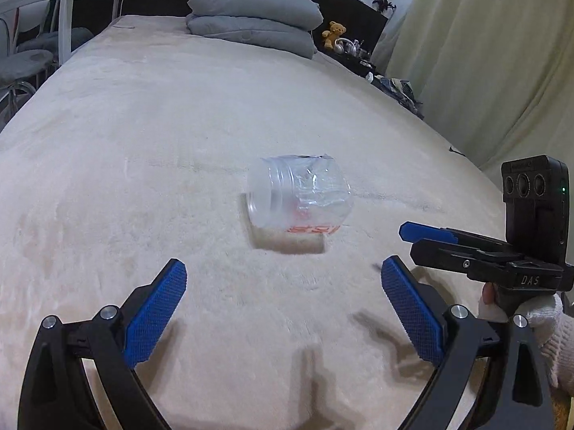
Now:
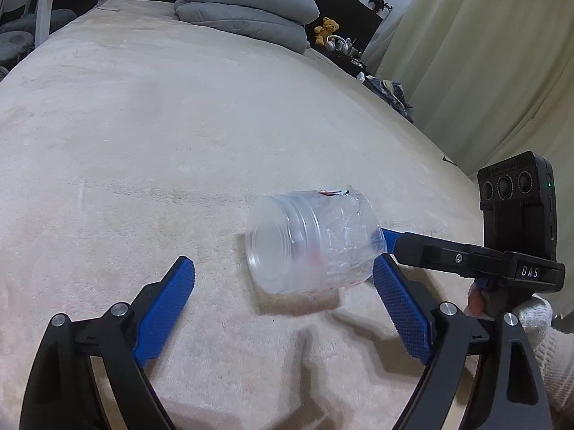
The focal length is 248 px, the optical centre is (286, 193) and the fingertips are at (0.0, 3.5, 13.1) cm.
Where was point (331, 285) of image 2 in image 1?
[306, 220]
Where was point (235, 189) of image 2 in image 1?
[241, 163]
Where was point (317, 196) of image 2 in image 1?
[294, 158]
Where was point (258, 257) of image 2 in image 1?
[254, 204]
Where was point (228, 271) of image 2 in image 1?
[233, 217]
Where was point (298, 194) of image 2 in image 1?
[281, 157]
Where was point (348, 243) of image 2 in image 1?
[315, 187]
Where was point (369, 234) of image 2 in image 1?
[335, 184]
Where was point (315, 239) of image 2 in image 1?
[290, 182]
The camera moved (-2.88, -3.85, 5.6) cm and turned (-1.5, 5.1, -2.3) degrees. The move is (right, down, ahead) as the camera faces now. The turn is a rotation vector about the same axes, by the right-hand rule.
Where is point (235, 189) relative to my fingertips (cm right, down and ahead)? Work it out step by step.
Same point in image 1: (241, 163)
Lens distortion: small
Corrected for the turn = (241, 163) rotated by (1.5, -5.1, 2.3) degrees = (219, 153)
Parallax in y = 153 - 189 = -36 px
Pixels from centre = 153 - 193 = -40 px
Depth = (focal length · move down - pixels from centre · move ahead) / parallax = (248 · (-3.85) - (-40) · 5.6) / (-36) = (-954.8 - (-224)) / (-36) = -730.8 / (-36) = 20.3 cm
Right of the camera = (x - centre x) · depth / focal length = (235 - 286) · 20.3 / 248 = -4.2 cm
Down from the camera = (y - centre y) · depth / focal length = (189 - 193) · 20.3 / 248 = -0.3 cm
From the fingertips = (right, down, depth) - fingertips = (-4.2, -0.3, 20.3) - (0.0, 3.5, 13.1) = (-4.2, -3.8, 7.2) cm
If I closed now, would that point be between the fingertips? no
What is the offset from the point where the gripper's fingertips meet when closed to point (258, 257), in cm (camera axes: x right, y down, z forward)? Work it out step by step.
Same point in image 1: (254, 204)
Lens distortion: small
Corrected for the turn = (254, 204) rotated by (1.5, -5.1, 2.3) degrees = (231, 196)
Parallax in y = 196 - 257 = -61 px
Pixels from centre = 196 - 193 = 3 px
Depth = (focal length · move down - pixels from centre · move ahead) / parallax = (248 · (-3.85) - 3 · 5.6) / (-61) = (-954.8 - 16.8) / (-61) = -971.6 / (-61) = 15.9 cm
Right of the camera = (x - centre x) · depth / focal length = (258 - 286) · 15.9 / 248 = -1.8 cm
Down from the camera = (y - centre y) · depth / focal length = (257 - 193) · 15.9 / 248 = 4.1 cm
From the fingertips = (right, down, depth) - fingertips = (-1.8, 4.1, 15.9) - (0.0, 3.5, 13.1) = (-1.8, 0.6, 2.8) cm
If I closed now, would that point be between the fingertips? no
